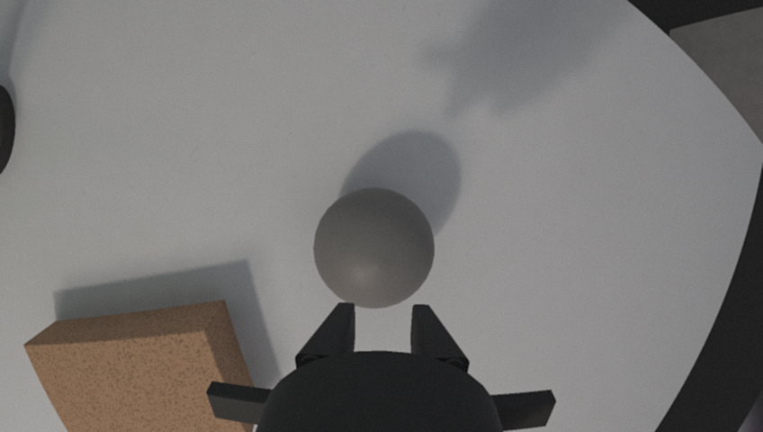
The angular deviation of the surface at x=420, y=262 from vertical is 52°.
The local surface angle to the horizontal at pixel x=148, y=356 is 0°.
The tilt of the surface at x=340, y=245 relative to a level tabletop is 38°.
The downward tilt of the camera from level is 77°.
